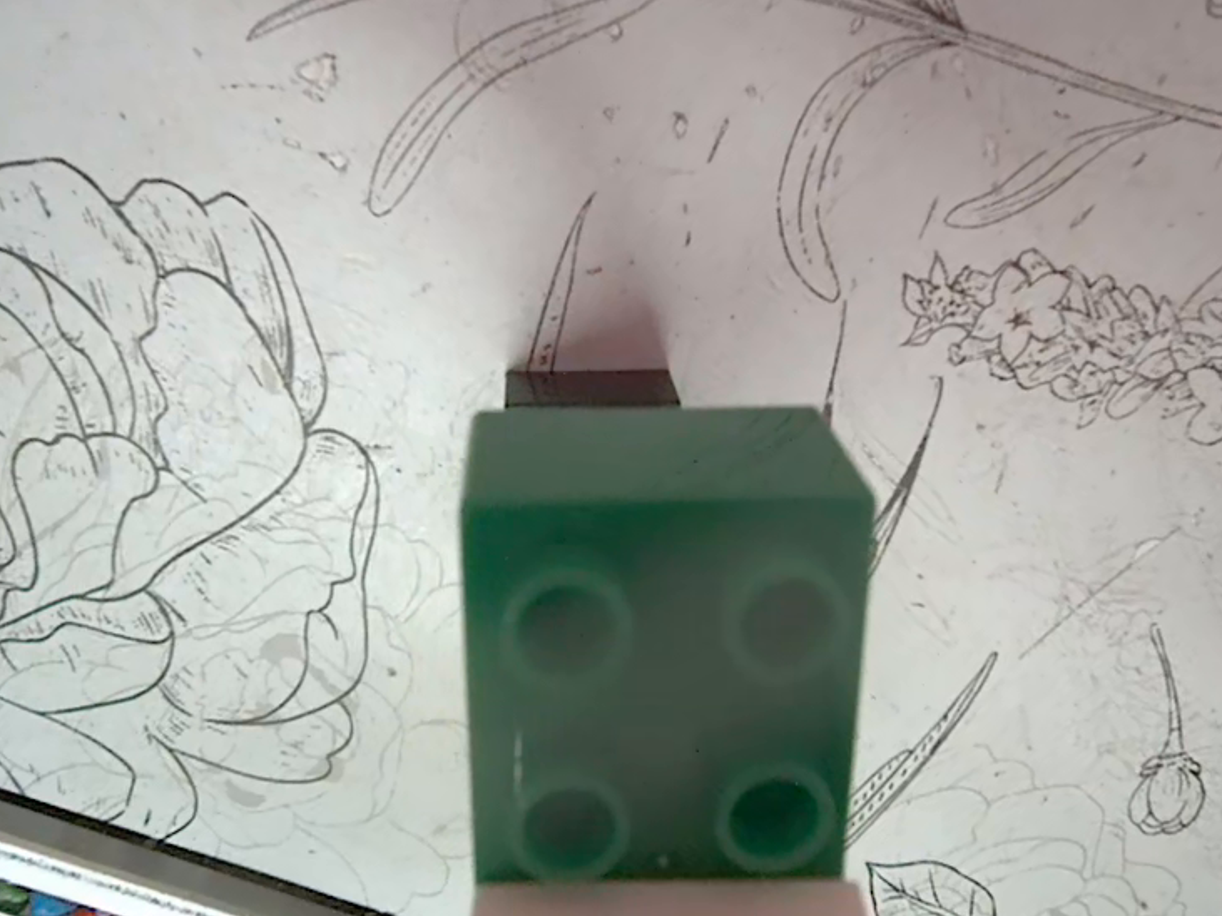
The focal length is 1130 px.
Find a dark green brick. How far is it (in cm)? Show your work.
Location: (666, 537)
Opposite edges: (467, 645), (860, 645)
Span in the image = 860 - 467 = 393 px
Physical span ≈ 3.1 cm
Depth = focal length · physical span / span in the image = 1130 · 3.1 / 393 = 8.9 cm
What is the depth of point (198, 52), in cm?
19.3
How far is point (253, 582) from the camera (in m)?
0.226
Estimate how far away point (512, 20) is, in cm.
19.7
